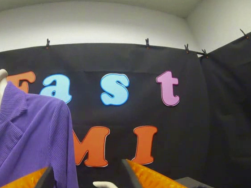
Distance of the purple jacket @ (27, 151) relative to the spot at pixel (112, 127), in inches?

roughly 28.8 inches

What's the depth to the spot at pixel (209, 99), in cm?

roughly 120.1 centimeters

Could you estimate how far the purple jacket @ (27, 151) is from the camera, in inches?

roughly 9.0 inches

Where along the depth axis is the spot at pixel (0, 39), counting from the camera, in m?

roughly 1.270 meters

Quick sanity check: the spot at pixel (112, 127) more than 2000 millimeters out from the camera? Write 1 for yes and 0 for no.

0

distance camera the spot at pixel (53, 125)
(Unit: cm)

roughly 27.2 centimeters

